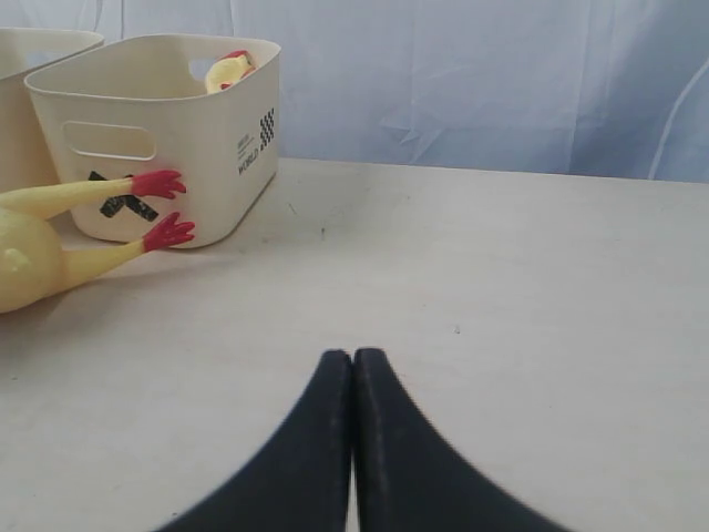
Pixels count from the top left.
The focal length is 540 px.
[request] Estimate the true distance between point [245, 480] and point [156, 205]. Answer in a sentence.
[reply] Point [156, 205] lies at a distance from point [245, 480] of about 43.1 centimeters.
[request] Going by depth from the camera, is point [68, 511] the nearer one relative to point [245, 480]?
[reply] no
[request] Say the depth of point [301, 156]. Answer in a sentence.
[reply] Seen from the camera, point [301, 156] lies at a depth of 80.8 centimeters.
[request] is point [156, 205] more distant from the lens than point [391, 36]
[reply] no
